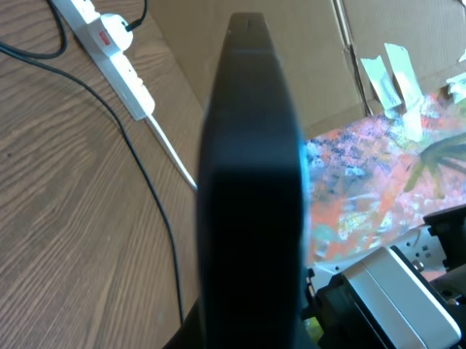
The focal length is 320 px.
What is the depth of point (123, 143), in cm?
44.8
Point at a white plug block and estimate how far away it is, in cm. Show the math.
Location: (100, 32)
Endpoints: (95, 62), (132, 37)
Span in the image = √((132 − 95)² + (62 − 37)²) = 45 px
True span ≈ 6.4 cm
Distance from the camera = focal length × true span ÷ span in the image = 320 × 6.4 ÷ 45 = 45.5 cm
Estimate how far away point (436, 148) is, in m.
1.027
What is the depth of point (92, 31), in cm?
42.2
